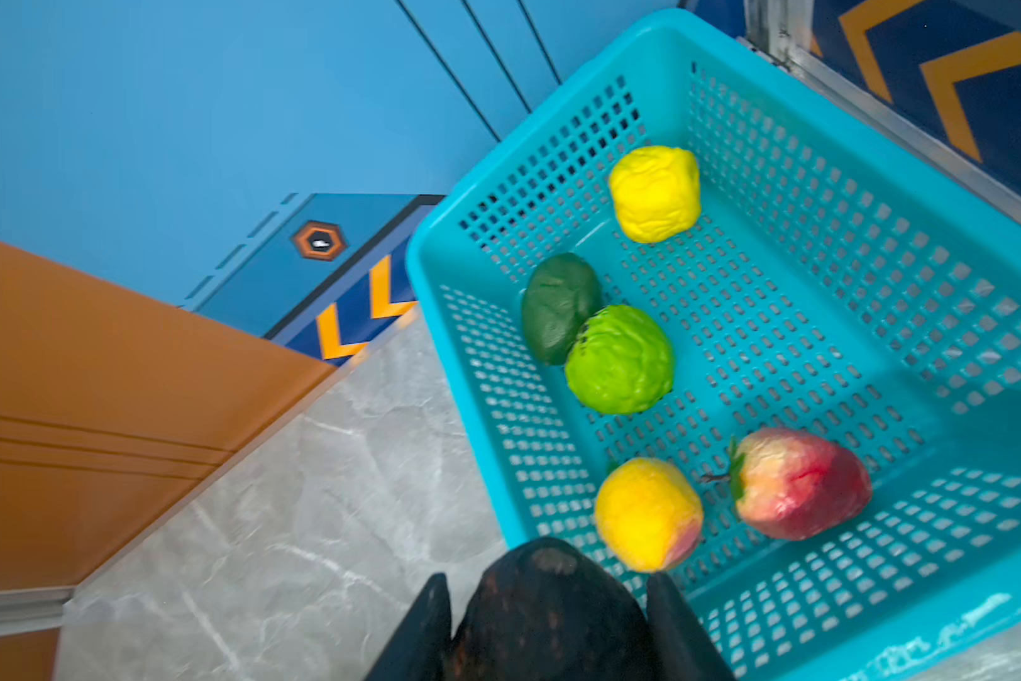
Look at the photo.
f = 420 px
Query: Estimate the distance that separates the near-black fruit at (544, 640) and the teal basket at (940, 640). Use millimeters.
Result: I get 163 mm.
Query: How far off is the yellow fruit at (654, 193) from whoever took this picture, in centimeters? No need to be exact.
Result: About 30 cm.
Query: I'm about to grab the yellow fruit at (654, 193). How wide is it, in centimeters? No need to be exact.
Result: Roughly 6 cm.
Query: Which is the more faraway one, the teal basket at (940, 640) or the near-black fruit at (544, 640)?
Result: The teal basket sits farther back.
